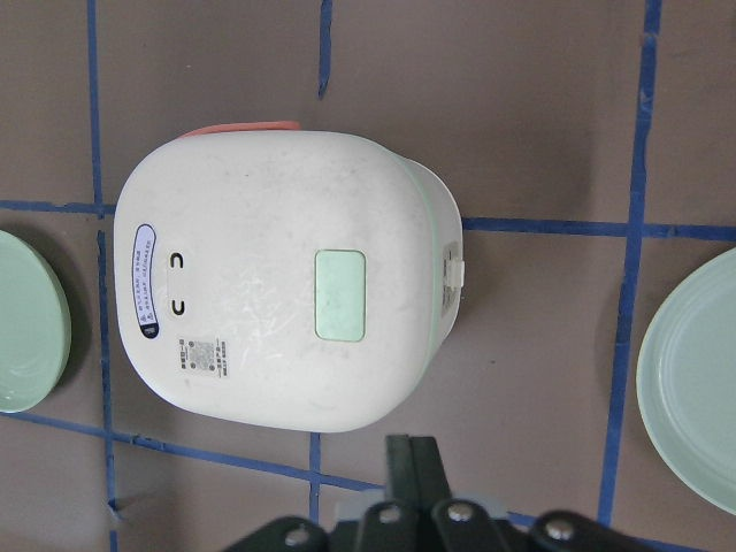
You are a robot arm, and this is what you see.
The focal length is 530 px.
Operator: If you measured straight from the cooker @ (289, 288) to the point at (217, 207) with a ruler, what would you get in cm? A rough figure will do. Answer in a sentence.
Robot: The direct distance between the cooker @ (289, 288) and the point at (217, 207) works out to 6 cm.
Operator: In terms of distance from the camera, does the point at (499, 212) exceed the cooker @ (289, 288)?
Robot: yes
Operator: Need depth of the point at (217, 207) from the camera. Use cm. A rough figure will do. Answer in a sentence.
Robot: The camera is separated from the point at (217, 207) by 28 cm.
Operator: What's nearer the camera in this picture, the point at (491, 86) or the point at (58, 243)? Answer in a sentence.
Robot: Of the two, the point at (491, 86) and the point at (58, 243), the one nearest the camera is the point at (491, 86).
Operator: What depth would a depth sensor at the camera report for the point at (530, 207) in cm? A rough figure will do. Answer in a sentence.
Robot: From the look of it, the point at (530, 207) is 41 cm from the camera.
